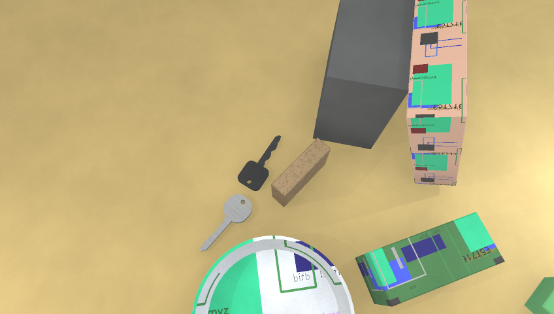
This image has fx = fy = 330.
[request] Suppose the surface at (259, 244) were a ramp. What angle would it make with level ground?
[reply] About 69°
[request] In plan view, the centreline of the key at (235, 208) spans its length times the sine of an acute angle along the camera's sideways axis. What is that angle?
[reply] About 41°
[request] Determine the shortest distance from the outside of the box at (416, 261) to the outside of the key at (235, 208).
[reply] About 9.2 cm
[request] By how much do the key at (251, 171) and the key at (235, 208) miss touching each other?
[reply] About 0.9 cm
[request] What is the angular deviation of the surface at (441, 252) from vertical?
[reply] About 90°
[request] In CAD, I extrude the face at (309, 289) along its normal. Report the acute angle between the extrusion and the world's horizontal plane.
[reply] About 90°
